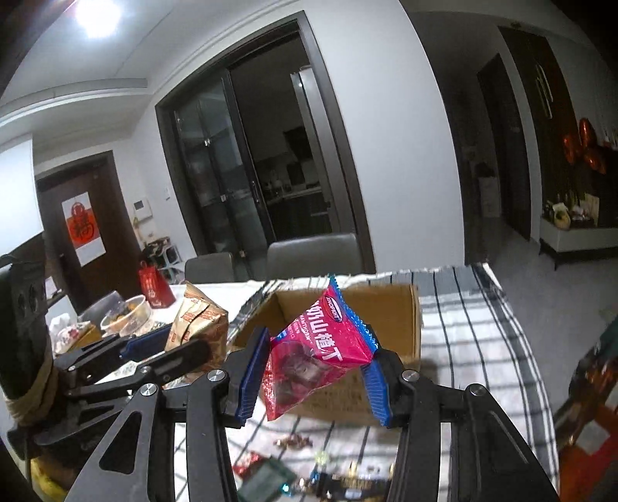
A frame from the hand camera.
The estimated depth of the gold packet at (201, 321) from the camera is 0.14 m.
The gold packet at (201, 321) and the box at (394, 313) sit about 0.28 m from each other.
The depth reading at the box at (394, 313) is 0.34 m.
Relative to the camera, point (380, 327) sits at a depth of 0.36 m.
